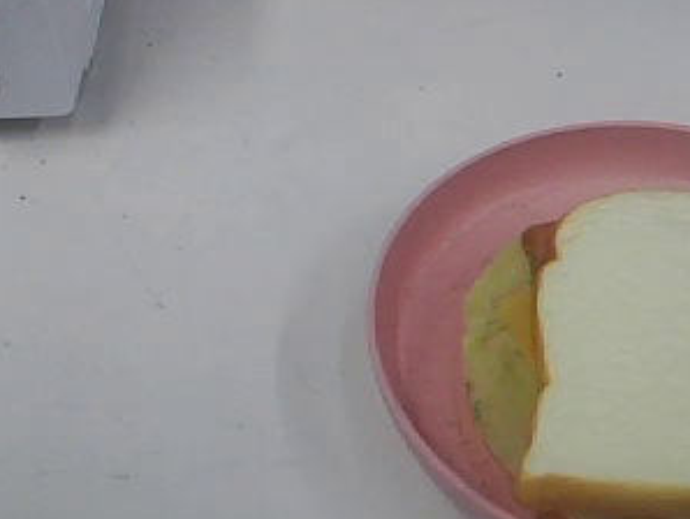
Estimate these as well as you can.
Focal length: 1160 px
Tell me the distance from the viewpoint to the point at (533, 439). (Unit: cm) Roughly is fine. 36 cm.
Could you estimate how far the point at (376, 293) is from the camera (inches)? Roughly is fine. 17 in.
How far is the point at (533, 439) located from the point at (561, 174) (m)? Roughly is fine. 0.16 m.
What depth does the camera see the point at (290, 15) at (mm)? 597 mm.
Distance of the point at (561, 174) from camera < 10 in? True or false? False.
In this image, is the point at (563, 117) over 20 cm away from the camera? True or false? True.
